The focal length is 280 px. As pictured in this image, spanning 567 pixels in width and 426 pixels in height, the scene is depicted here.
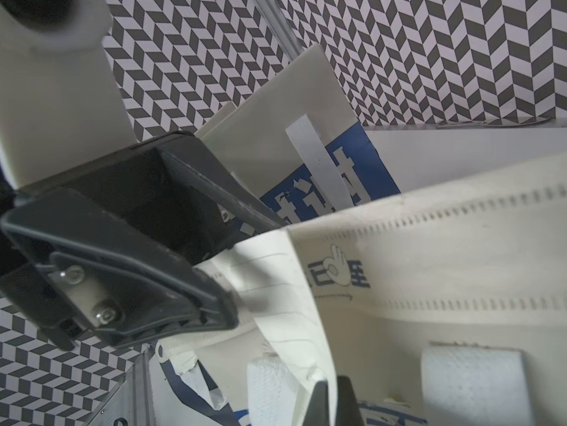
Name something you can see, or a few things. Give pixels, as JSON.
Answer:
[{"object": "receipt", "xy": [275, 295]}]

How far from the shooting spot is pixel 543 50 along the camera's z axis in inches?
12.51

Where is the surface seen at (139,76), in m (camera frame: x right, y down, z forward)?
(-0.262, -0.234, 0.561)

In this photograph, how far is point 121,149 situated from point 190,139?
32 mm

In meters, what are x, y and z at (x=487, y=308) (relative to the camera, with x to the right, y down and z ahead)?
(0.046, 0.020, 0.058)

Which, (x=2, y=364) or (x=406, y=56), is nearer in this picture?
(x=406, y=56)

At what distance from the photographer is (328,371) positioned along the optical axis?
0.078 meters

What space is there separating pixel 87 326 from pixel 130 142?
81mm

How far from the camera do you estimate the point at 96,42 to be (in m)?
0.124

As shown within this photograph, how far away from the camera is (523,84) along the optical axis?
0.357m

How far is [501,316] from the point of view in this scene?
0.184ft

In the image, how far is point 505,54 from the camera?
351 mm

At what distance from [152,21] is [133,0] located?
0.035 m

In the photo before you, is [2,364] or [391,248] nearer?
[391,248]

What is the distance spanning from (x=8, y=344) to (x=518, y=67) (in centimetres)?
95.1

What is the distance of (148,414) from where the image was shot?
0.495 metres

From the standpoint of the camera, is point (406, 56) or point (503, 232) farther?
point (406, 56)

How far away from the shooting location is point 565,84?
0.321 m
